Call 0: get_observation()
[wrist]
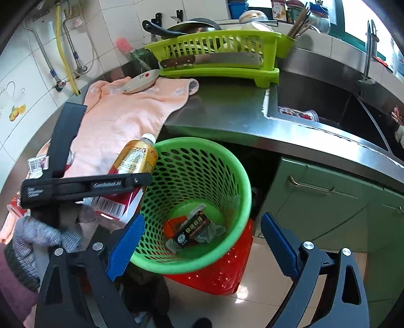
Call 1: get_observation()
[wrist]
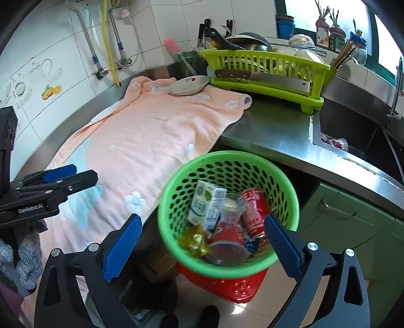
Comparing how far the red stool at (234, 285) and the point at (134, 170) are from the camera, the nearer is the point at (134, 170).
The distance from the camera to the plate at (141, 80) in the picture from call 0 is 553 mm.
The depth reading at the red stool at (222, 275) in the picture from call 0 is 370 mm.
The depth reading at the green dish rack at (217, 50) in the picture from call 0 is 338 mm.
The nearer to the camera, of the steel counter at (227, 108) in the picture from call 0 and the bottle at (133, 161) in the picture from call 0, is the bottle.
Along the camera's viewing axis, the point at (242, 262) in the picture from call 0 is 389 mm out.
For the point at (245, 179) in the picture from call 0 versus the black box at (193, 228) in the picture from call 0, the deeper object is the black box at (193, 228) in the picture from call 0.
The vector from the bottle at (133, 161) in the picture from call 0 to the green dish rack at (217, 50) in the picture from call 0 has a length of 376 mm.
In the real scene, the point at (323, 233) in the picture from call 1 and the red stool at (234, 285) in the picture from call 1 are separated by 340 mm, point to point.
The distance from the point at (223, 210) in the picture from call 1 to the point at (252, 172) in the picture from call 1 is 112 mm.
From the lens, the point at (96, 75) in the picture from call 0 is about 570 mm away.
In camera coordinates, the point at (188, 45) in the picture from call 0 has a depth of 340 mm.
